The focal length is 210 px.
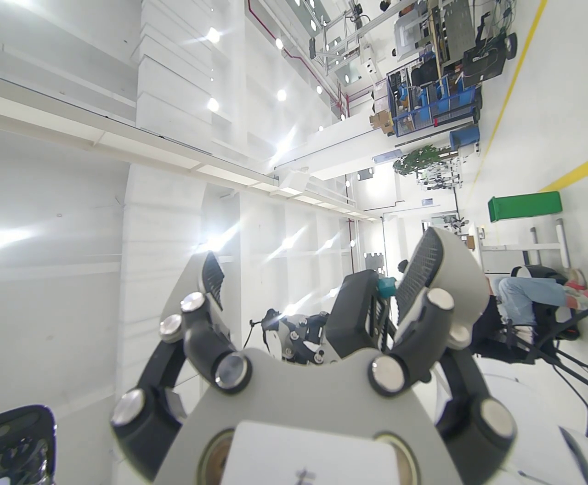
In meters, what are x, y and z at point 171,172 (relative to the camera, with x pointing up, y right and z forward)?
(1.236, -3.179, 4.630)

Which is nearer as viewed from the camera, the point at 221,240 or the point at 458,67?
the point at 458,67

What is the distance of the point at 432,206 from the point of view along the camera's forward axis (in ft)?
22.30

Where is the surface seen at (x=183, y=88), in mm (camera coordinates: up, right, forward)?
(2945, -2716, 4351)

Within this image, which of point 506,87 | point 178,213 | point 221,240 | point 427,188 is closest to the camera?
point 506,87

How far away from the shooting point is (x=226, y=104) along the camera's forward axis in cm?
502.9

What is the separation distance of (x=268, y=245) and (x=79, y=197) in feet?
12.83

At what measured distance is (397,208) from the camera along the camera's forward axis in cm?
743.9

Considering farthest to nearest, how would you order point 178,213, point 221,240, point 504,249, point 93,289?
point 221,240, point 178,213, point 93,289, point 504,249

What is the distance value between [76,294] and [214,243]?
8.323 ft

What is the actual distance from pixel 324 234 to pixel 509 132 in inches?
213.16

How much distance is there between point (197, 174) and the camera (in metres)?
4.87

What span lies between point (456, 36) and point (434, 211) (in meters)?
4.98

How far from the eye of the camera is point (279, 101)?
5.92 m

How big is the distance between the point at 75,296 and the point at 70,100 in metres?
3.36

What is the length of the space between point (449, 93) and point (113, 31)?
6.05 m

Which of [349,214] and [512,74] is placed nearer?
[512,74]

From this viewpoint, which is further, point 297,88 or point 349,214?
point 349,214

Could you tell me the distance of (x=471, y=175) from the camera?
485.6 centimetres

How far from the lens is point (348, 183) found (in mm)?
8313

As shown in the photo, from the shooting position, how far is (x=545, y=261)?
210.4cm

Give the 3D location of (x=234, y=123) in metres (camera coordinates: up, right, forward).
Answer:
(2.572, -1.913, 5.081)

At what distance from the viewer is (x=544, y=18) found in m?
1.63
